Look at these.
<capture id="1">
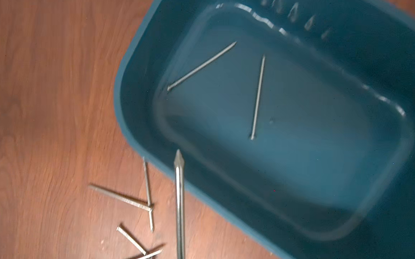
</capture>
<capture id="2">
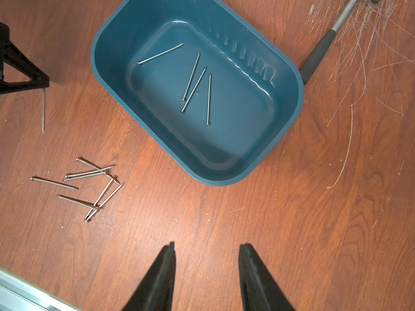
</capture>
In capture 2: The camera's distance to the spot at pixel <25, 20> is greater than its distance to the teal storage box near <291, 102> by nine centimetres.
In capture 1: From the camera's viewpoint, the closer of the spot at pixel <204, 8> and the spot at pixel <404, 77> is the spot at pixel <404, 77>.
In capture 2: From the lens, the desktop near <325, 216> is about twenty-five centimetres away.
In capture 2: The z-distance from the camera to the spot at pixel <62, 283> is twenty-seven centimetres.
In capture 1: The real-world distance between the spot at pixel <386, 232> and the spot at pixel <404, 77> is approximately eleven centimetres.
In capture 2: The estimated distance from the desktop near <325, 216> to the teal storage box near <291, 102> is fifteen centimetres.
